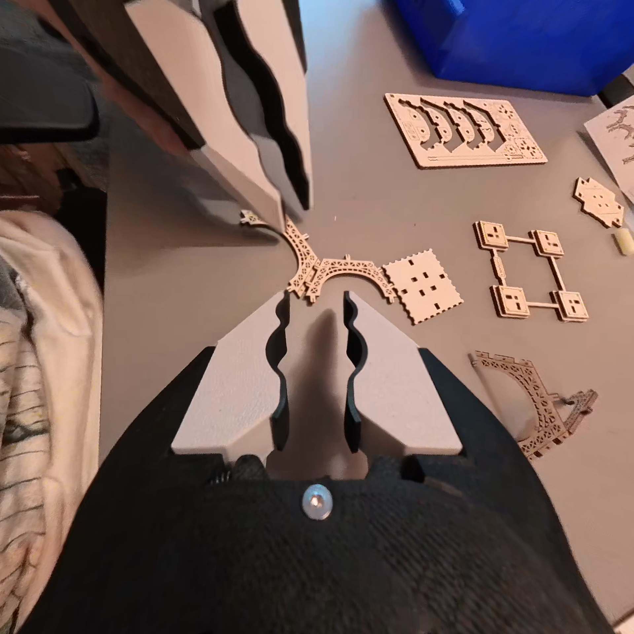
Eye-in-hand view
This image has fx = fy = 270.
From the camera, the point at [533, 129] is more distant than the point at [555, 440] by 15.3 cm.
The depth of the point at [415, 193] exceeds that of the point at [227, 119] by 10.5 cm.
The estimated depth of the point at [333, 228] from the camera is 19.0 cm.
